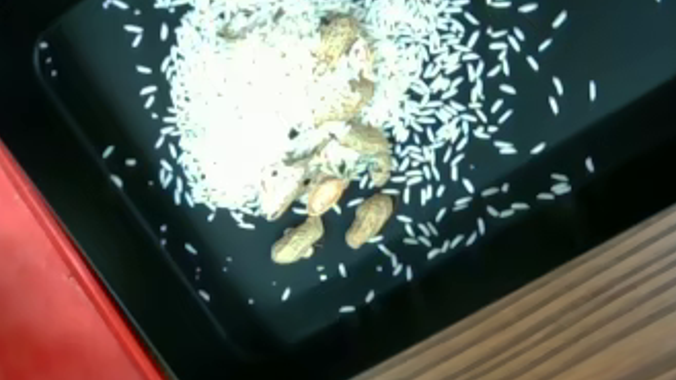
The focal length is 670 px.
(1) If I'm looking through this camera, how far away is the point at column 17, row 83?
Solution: around 257 mm
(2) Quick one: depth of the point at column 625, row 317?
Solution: around 284 mm
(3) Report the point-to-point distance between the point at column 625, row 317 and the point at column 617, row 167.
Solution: around 65 mm
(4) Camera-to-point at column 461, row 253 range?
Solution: around 278 mm
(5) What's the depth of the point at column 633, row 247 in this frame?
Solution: around 277 mm
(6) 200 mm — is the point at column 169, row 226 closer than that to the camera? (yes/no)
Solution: no
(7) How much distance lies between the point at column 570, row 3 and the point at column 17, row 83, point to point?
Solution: around 212 mm
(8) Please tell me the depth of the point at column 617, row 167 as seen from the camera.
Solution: around 269 mm
